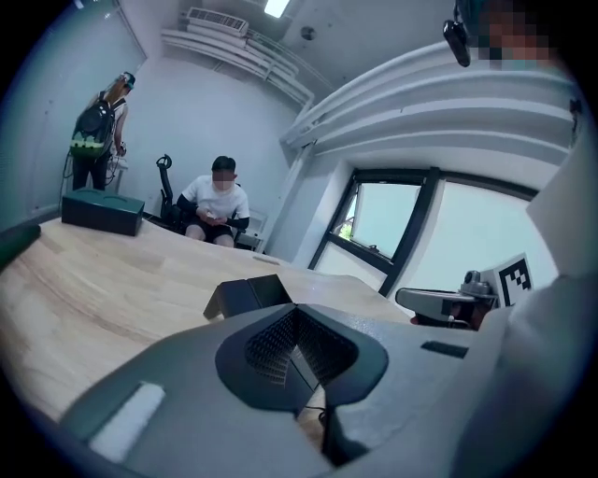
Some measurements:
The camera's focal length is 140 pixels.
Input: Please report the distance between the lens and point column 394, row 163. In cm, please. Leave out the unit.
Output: 105.3
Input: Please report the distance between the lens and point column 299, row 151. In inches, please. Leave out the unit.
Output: 77.2
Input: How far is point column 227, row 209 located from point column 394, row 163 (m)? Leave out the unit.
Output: 1.555
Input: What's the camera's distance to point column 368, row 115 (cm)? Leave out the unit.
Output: 86.3
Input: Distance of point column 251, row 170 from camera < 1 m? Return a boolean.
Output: false
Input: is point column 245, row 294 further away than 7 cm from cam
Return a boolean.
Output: true
